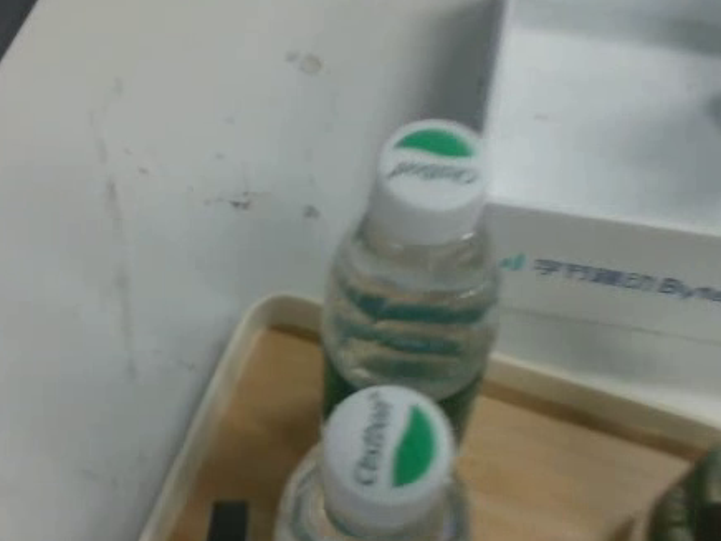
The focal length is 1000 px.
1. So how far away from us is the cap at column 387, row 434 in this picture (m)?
0.241m
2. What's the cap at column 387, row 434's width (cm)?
3.2cm
